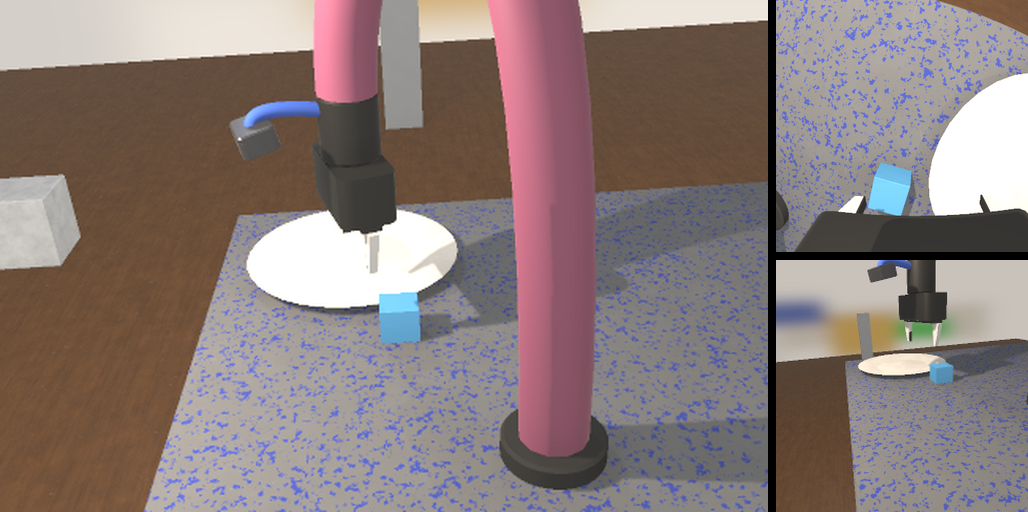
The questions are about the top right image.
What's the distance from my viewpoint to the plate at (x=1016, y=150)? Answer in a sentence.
Seen from the camera, the plate at (x=1016, y=150) lies at a depth of 215 mm.
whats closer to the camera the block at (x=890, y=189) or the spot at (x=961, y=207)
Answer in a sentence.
In the depth comparison of the block at (x=890, y=189) and the spot at (x=961, y=207), the closer one is the block at (x=890, y=189).
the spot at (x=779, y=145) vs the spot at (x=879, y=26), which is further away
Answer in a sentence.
Between the spot at (x=779, y=145) and the spot at (x=879, y=26), the object deeper in the scene is the spot at (x=779, y=145).
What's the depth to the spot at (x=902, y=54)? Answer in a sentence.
The spot at (x=902, y=54) appears at a camera distance of 207 mm.
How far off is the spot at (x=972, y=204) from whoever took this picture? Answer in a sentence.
The distance from the camera to the spot at (x=972, y=204) is 233 mm.
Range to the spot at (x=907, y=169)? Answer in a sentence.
The camera sees the spot at (x=907, y=169) at a depth of 235 mm.
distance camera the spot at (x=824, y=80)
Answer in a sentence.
The estimated depth of the spot at (x=824, y=80) from the camera is 221 mm.
